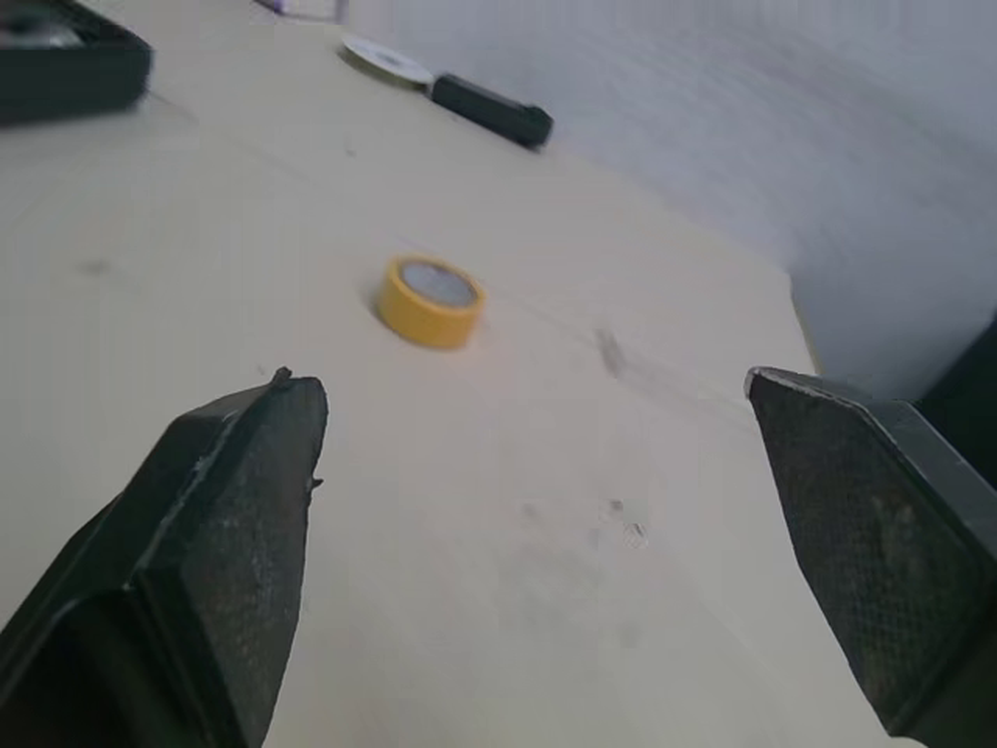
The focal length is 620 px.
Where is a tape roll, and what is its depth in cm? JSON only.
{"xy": [430, 303], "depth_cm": 26.2}
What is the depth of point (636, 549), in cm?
21.0
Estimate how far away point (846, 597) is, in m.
0.074
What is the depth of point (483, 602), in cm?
16.7
